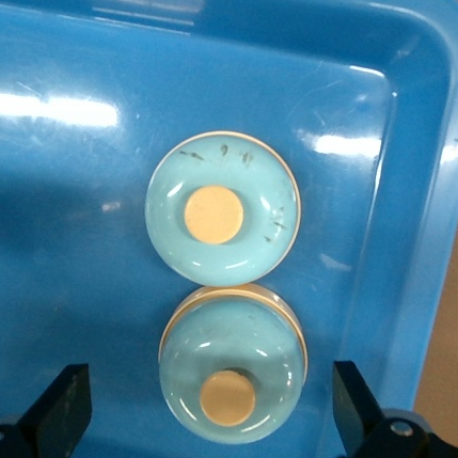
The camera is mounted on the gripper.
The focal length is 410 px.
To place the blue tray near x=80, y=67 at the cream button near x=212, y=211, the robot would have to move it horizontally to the right in the image.
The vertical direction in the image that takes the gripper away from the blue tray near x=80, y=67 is down.
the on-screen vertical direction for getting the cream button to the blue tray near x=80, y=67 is up
